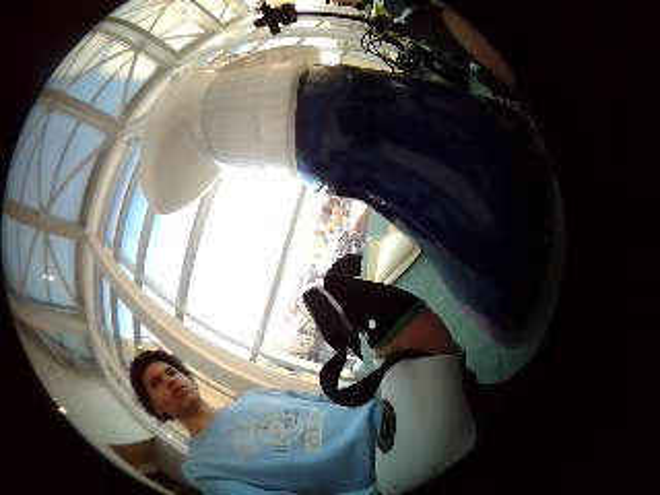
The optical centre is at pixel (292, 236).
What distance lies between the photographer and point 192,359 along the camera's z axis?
43.68 inches

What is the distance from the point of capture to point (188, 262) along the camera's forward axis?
185.5cm

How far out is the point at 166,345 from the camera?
45.12 inches
